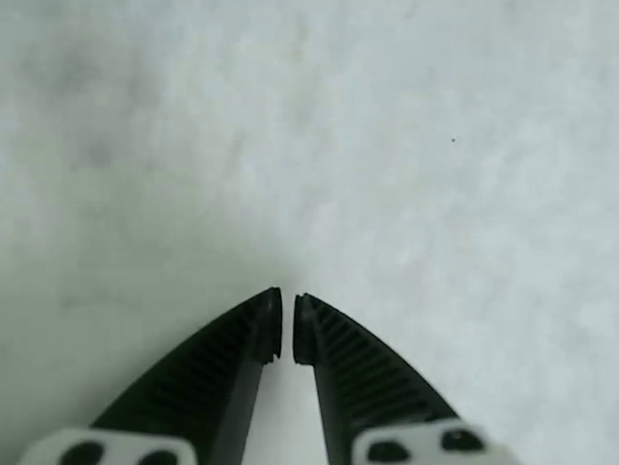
Point (203, 391) appears at a camera distance of 8.8 centimetres.
The camera sees point (218, 286) at a depth of 13.4 centimetres.
The nearer to the camera, of point (303, 319) and point (522, 247), is point (303, 319).
Of the two, point (291, 274) and point (360, 461), the one nearest the camera is point (360, 461).
The picture puts point (386, 179) at a depth of 13.8 centimetres.
